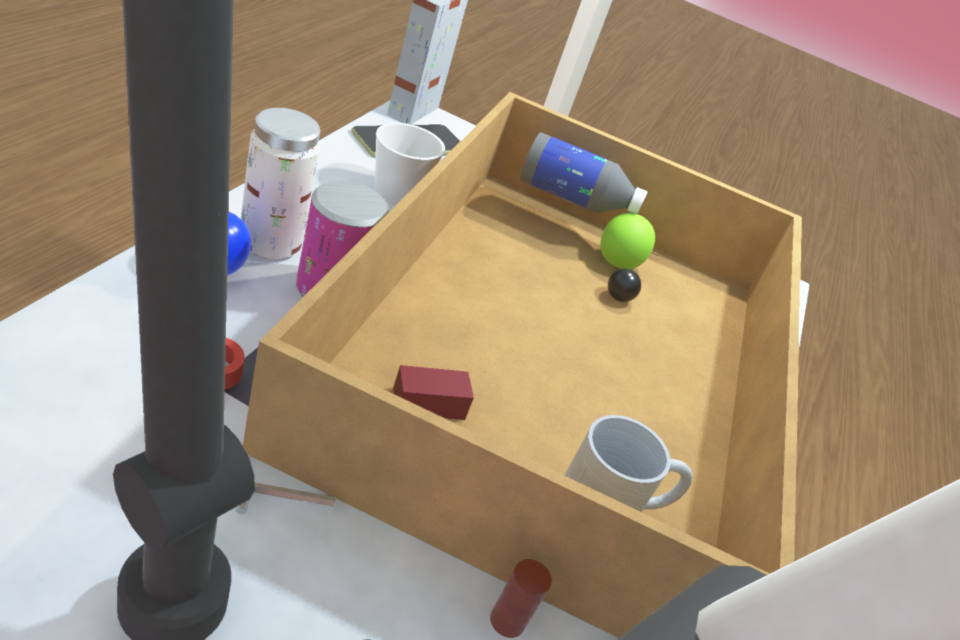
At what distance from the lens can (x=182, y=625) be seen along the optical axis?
1.619 ft

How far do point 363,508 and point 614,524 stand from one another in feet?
0.652

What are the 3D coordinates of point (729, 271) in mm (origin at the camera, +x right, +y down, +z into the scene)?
(329, -64, 1065)

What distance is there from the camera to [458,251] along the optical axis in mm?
943

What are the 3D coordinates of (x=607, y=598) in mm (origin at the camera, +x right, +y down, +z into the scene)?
(93, 204, 591)

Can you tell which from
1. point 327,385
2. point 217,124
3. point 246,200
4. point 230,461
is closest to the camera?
point 217,124

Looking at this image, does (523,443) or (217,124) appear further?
(523,443)

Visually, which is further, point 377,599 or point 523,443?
point 523,443

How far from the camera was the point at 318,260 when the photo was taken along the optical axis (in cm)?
76.6

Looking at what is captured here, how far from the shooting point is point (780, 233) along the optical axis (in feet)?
3.333

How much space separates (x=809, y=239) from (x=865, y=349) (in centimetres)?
58.3

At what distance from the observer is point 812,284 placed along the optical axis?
2515mm

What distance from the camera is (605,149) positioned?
3.391 feet

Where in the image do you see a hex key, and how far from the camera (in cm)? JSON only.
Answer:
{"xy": [288, 495], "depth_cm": 61.9}

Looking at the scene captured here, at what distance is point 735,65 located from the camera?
410.8 cm

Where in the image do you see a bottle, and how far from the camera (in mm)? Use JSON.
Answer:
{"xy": [579, 176], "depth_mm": 973}

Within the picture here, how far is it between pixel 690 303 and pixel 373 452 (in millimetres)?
545

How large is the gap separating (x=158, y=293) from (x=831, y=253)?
272.0cm

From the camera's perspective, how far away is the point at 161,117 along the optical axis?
1.041 ft
